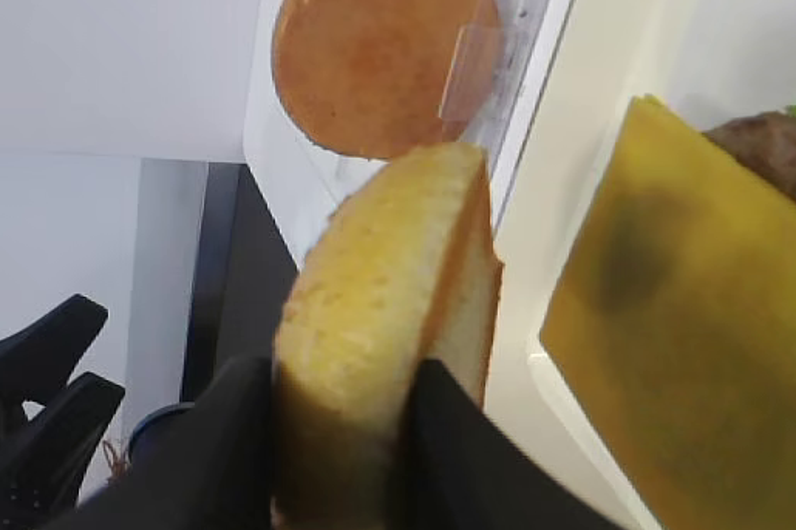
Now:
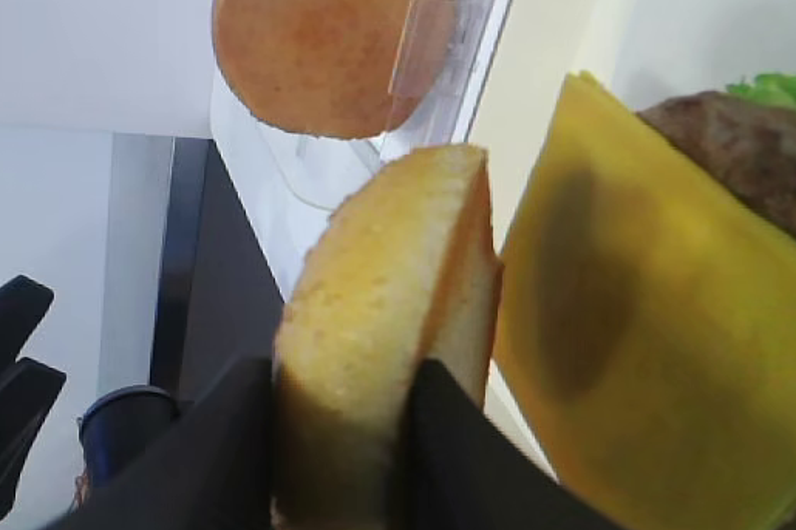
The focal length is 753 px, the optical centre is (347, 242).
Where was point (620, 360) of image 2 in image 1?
[690, 364]
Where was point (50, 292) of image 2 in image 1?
[104, 310]
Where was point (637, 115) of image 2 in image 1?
[703, 134]
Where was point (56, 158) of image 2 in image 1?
[87, 183]
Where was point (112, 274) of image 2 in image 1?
[140, 297]
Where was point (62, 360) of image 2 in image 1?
hidden
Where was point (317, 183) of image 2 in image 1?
hidden
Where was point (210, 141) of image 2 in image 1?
[243, 165]
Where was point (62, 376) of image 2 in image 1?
[121, 390]
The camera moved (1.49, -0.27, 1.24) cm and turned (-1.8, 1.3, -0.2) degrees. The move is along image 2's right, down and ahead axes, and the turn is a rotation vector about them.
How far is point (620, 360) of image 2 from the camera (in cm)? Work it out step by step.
Same point in image 1: (690, 364)
Lens distortion: small
Corrected for the turn = (690, 364) rotated by (1.8, -1.3, 0.2) degrees = (668, 340)
Disparity in x = 668 − 620 = 48 px
Pixels from centre = 668 − 347 = 321 px
Depth = (focal length × move right − pixels from centre × move ahead) ÷ disparity = (753 × 1.49 − 321 × 1.24) ÷ 48 = (1121.97 − 398.04) ÷ 48 = 723.93 ÷ 48 = 15.1 cm
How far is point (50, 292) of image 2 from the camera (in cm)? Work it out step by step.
Same point in image 1: (104, 310)
Lens distortion: small
Corrected for the turn = (104, 310) rotated by (1.8, -1.3, 0.2) degrees = (85, 286)
Disparity in x = 85 − 50 = 35 px
Pixels from centre = 85 − 347 = -262 px
Depth = (focal length × move right − pixels from centre × move ahead) ÷ disparity = (753 × 1.49 − (-262) × 1.24) ÷ 35 = (1121.97 − (-324.88)) ÷ 35 = 1446.85 ÷ 35 = 41.3 cm
